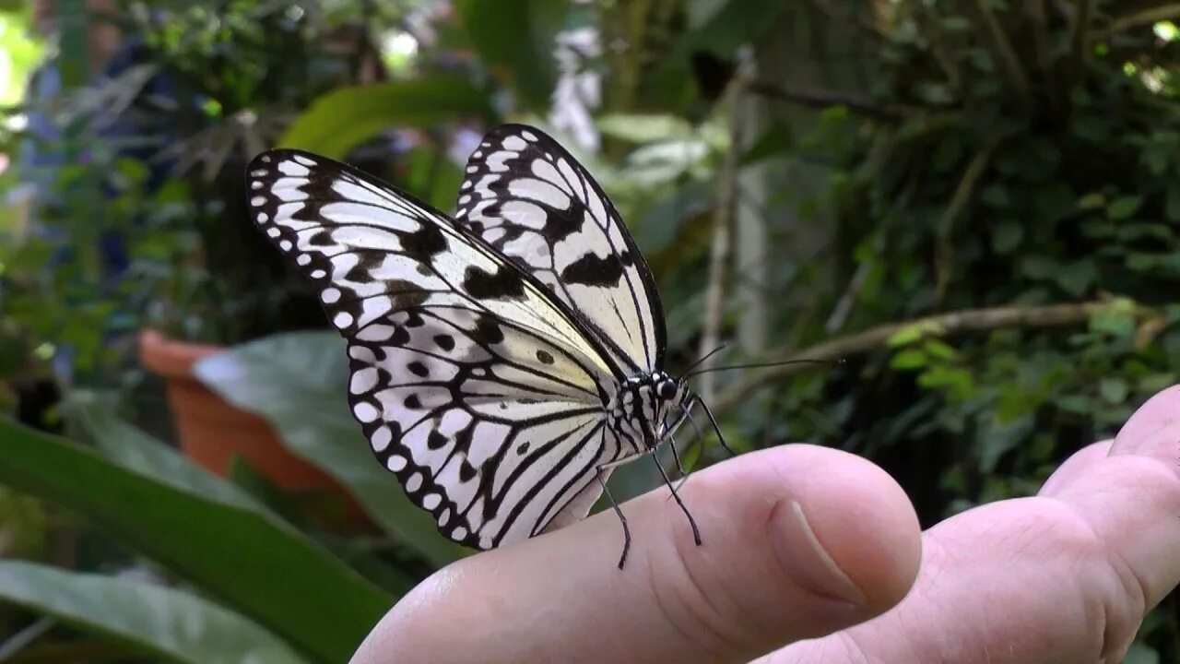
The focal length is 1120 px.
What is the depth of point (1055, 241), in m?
0.631
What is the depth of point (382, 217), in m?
0.393
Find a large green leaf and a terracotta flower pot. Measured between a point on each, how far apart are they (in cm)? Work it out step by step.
Large green leaf: pixel (321, 424), depth ≈ 66.0 cm
Terracotta flower pot: pixel (227, 424), depth ≈ 88.0 cm
Offset across the image ≈ 12.8 cm
Depth offset = 88.0 - 66.0 = 22.0 cm
Total distance = √(offset across the image² + depth offset²) = √(12.8² + 22.0²) = 25.5 cm
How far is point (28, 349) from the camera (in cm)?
90.7
